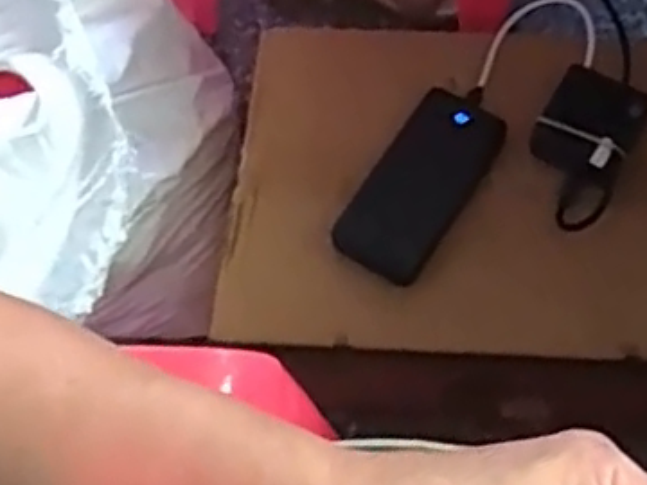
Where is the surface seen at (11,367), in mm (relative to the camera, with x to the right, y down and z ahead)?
(-100, 40, 350)

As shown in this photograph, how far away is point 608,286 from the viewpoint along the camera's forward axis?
0.782 metres

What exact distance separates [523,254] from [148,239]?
0.314 m

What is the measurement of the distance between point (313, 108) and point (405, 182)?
12.6 centimetres

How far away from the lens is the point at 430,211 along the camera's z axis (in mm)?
806

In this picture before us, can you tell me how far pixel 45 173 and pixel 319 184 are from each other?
210 millimetres

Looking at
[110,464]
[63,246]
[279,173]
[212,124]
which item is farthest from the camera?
[212,124]

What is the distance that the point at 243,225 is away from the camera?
2.686 ft

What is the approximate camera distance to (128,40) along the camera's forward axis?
0.875 meters

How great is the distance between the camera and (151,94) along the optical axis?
889 millimetres

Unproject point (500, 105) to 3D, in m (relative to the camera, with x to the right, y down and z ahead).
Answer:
(0.142, -0.110, 0.819)

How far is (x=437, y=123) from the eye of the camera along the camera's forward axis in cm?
82.9

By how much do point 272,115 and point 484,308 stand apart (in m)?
0.251

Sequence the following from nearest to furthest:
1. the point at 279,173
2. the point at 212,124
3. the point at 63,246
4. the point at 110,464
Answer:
the point at 110,464, the point at 63,246, the point at 279,173, the point at 212,124

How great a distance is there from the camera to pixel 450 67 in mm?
871

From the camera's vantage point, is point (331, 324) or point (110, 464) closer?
point (110, 464)

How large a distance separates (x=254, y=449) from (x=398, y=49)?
1.997 ft

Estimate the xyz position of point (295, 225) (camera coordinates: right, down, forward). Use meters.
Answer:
(-0.021, -0.014, 0.819)

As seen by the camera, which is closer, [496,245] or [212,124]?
[496,245]

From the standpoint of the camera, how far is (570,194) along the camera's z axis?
0.800 metres

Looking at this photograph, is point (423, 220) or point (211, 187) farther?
point (211, 187)

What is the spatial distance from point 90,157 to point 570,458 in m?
0.524

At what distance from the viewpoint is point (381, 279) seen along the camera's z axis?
0.804 metres
